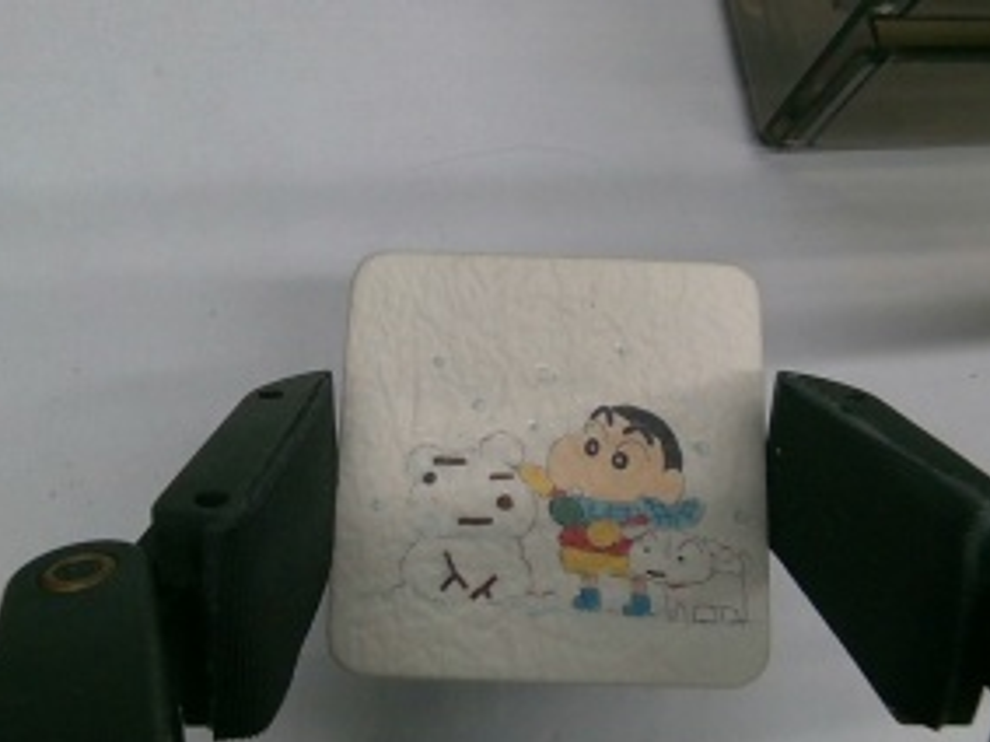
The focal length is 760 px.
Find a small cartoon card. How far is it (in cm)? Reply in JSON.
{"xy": [554, 516], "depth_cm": 9.0}
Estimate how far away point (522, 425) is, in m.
0.093
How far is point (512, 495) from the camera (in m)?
0.091
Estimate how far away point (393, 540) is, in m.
0.089
